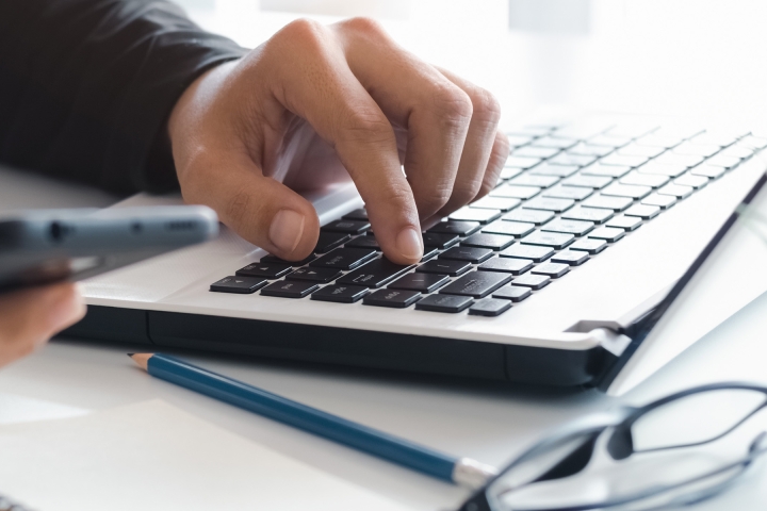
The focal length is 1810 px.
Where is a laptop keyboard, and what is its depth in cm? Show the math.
Position in the image: (513, 221)
Opposite edges: (214, 291), (766, 138)
Apparent size = sqrt((766 - 214)^2 + (291 - 138)^2) = 573 px
Physical size: about 24.6 cm
Distance = focal length * physical size / apparent size = 1810 * 24.6 / 573 = 77.7 cm
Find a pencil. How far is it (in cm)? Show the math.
Position in the image: (314, 421)
Opposite edges: (130, 357), (486, 479)
Apparent size = sqrt((486 - 130)^2 + (479 - 357)^2) = 376 px
Physical size: about 12.8 cm
Distance = focal length * physical size / apparent size = 1810 * 12.8 / 376 = 61.6 cm
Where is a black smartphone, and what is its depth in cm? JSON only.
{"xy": [26, 256], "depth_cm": 48.3}
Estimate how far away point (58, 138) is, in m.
0.989
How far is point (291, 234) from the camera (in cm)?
73.9
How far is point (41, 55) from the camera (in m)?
1.012
